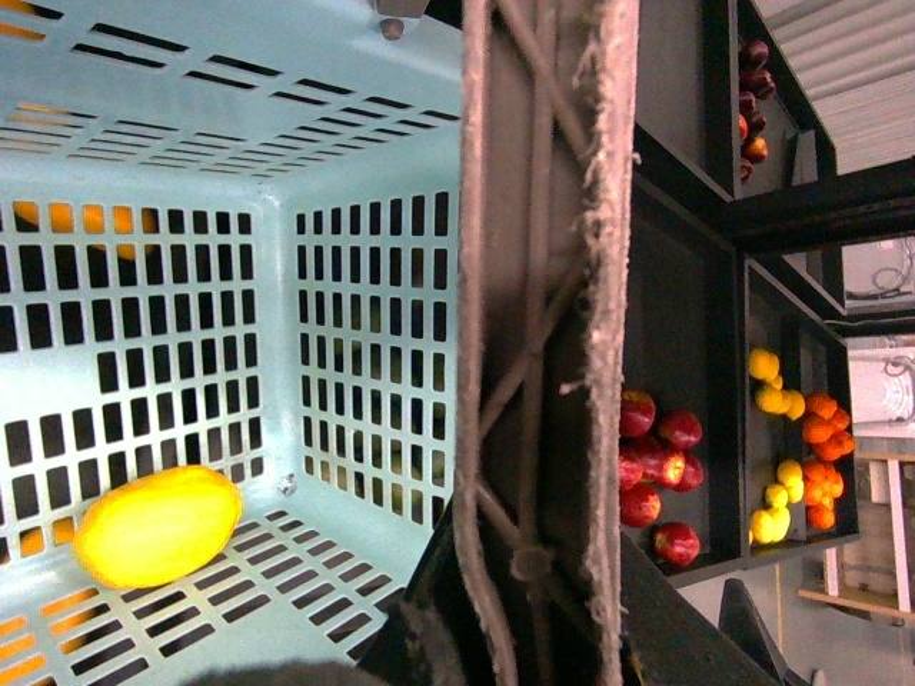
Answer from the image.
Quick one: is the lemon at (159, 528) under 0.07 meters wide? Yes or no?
yes

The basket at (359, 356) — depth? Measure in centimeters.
about 32.7 centimeters

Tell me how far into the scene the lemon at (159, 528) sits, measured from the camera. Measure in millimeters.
about 287 millimeters

